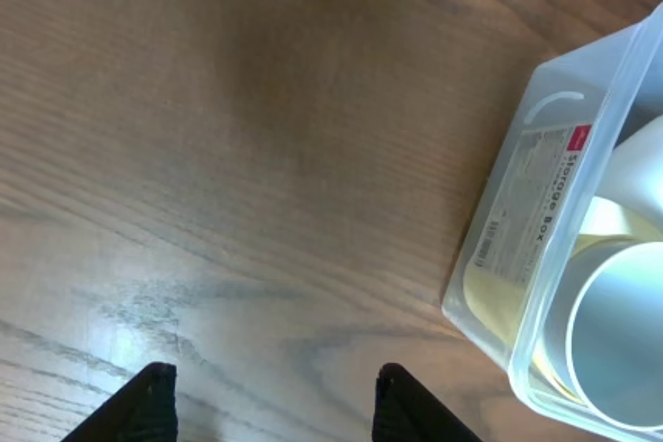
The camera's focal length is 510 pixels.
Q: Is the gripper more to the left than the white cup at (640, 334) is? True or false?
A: True.
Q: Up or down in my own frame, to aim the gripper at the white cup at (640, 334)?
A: Go down.
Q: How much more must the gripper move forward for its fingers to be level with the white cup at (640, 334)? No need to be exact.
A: Around 10 centimeters forward.
